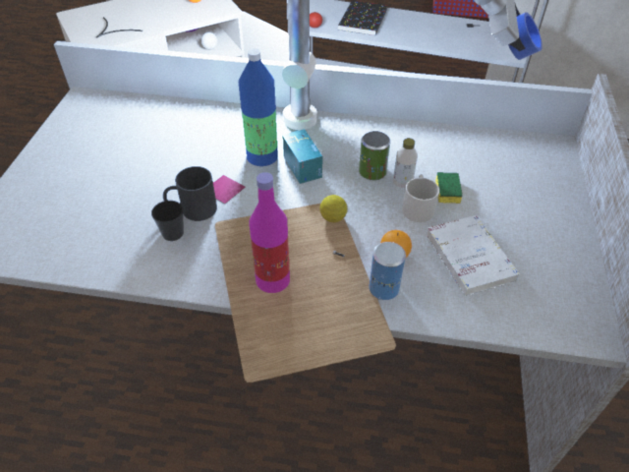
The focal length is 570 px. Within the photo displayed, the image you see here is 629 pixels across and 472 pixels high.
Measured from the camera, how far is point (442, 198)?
142.4 cm

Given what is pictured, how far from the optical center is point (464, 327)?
119.1cm

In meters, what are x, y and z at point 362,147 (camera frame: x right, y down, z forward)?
(0.119, -0.223, 1.437)

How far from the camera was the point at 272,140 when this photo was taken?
1483 mm

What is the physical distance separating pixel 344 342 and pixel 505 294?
0.376 m

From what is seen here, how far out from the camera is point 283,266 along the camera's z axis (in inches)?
47.13

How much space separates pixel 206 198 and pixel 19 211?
0.478m

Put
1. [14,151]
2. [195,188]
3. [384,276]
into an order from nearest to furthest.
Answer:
[384,276] → [195,188] → [14,151]

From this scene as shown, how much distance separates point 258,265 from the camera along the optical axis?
1.187 m

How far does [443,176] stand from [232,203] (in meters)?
0.540

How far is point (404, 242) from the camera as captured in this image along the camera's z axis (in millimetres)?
1268

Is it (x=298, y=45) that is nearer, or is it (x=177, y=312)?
(x=298, y=45)

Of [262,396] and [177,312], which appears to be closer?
[262,396]

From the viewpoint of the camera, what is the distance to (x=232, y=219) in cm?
139.4

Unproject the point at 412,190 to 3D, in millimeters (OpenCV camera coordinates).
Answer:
(241, -113, 1413)

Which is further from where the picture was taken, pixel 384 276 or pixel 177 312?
pixel 177 312

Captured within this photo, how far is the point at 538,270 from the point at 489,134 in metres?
0.495

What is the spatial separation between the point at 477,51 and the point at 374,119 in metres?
0.694

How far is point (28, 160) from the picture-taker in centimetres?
154.1

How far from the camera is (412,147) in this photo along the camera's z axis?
1396 mm

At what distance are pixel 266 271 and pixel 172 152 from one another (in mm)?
560

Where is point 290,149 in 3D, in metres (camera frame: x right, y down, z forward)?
(-0.062, -0.220, 1.471)

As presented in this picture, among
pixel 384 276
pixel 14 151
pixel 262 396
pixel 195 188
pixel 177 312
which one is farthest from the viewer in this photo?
pixel 14 151
